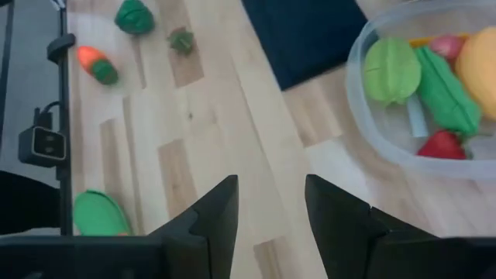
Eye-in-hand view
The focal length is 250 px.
Horizontal move in the image needed to bring the produce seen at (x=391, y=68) to the orange toy carrot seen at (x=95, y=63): left.
versus the produce, the orange toy carrot in camera depth: farther
